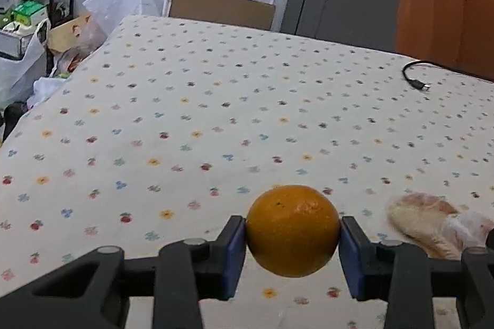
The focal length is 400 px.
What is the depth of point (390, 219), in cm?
27.6
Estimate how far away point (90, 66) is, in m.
0.346
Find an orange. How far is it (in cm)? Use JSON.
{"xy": [291, 224], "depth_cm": 13.7}
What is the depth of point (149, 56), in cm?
39.3
